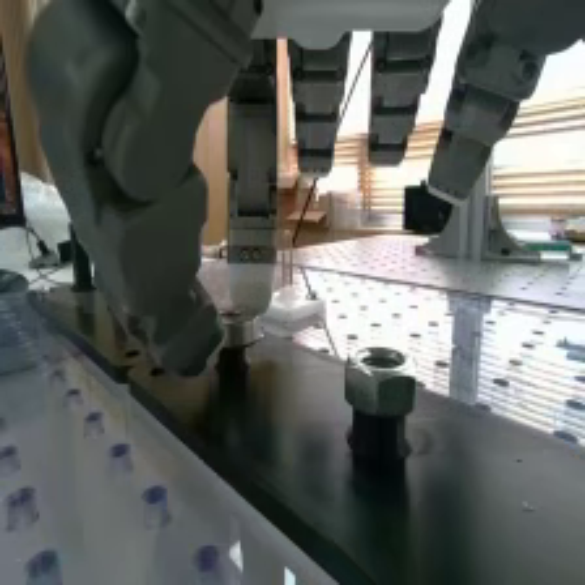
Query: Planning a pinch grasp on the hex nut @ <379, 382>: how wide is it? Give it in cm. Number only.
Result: 1.8
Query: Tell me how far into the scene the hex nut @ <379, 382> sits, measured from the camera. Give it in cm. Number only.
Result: 9.1
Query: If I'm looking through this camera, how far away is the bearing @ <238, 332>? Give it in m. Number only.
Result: 0.139
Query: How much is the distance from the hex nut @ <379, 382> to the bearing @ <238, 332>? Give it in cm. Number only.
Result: 6.5
